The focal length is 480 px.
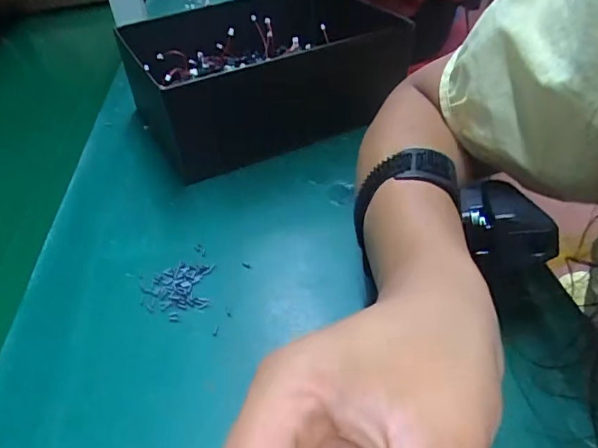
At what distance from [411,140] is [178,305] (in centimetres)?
18.8

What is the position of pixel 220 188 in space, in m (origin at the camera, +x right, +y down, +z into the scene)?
(-0.066, -0.029, 0.401)

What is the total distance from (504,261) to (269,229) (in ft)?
0.556

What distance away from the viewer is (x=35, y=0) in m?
0.985

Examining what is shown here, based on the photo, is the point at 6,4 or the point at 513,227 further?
the point at 6,4

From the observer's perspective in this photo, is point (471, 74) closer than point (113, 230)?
Yes

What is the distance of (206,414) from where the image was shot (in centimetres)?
24.8

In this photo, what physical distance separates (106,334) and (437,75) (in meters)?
0.275

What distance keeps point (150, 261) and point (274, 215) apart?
3.93 inches

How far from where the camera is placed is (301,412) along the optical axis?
12.8 centimetres

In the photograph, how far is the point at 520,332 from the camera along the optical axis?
0.243 metres

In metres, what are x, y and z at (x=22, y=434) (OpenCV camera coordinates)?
(-0.148, 0.112, 0.244)

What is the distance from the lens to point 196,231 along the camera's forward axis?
358 millimetres

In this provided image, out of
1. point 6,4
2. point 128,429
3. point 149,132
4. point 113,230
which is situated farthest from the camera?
point 6,4

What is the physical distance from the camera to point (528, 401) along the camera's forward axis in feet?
0.758

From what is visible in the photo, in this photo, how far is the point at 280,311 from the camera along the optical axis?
29.6 centimetres

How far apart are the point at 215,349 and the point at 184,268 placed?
0.073 meters

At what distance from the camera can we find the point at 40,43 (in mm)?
1027

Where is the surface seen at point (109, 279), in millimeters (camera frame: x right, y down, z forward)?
(-133, 39, 327)

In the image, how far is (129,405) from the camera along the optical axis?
10.10 inches

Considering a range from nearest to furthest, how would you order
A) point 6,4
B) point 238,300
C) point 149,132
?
point 238,300 < point 149,132 < point 6,4

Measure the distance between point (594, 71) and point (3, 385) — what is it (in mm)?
341

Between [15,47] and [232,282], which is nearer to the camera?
[232,282]
